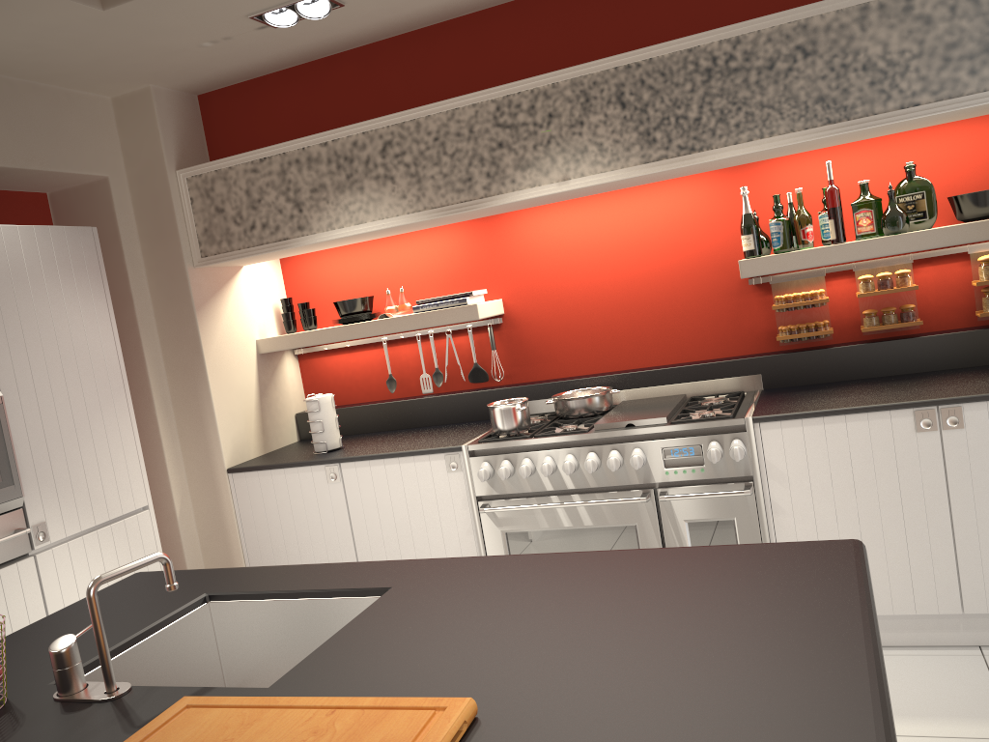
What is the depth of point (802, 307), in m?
4.012
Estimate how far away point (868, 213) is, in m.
3.806
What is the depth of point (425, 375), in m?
4.896
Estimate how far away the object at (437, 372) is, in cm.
483.8
